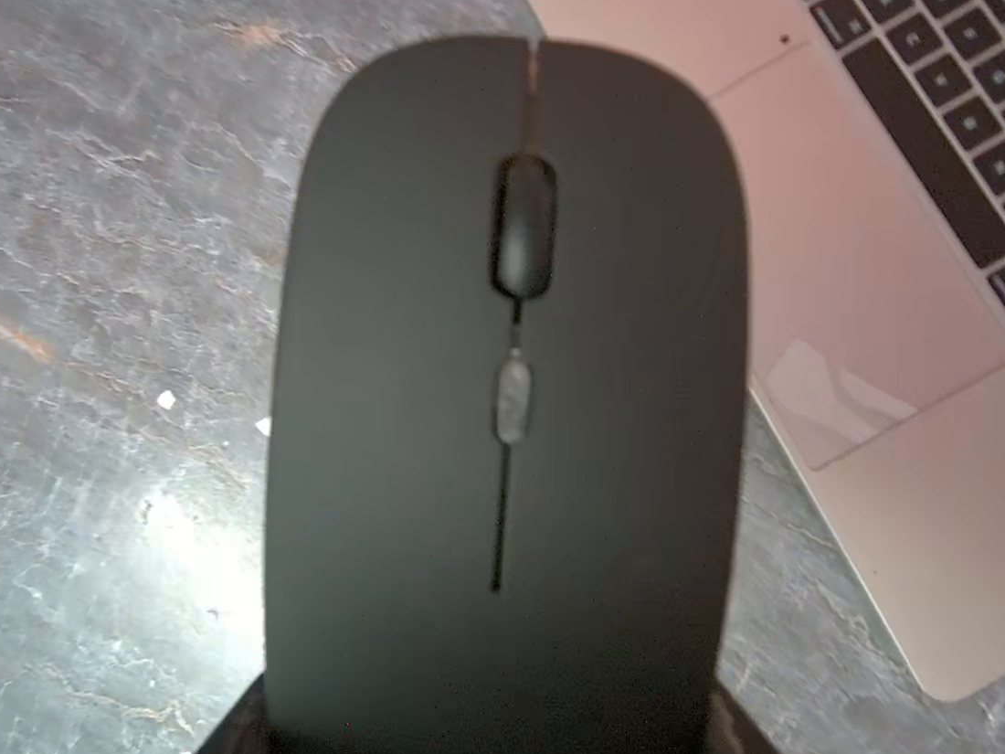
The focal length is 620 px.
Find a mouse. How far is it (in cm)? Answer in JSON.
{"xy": [513, 362], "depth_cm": 7.0}
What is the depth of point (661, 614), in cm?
7.1
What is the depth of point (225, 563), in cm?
25.8
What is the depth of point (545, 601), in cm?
7.0
